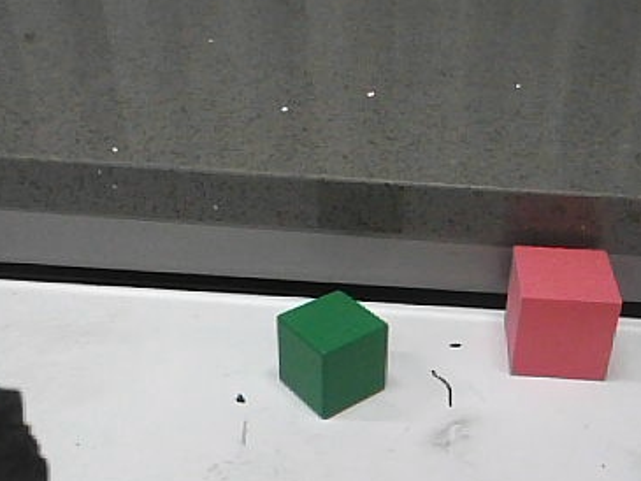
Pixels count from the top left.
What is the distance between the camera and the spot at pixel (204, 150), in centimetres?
I'd estimate 59.3 cm.

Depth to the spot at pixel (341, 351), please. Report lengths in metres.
Close to 0.481 m.

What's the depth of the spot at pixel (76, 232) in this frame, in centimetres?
Looks like 60.7 cm.

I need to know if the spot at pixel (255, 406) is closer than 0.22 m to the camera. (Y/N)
N

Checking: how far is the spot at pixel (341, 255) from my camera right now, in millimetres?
Somewhere near 589 mm.

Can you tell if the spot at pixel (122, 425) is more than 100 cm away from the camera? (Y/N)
N

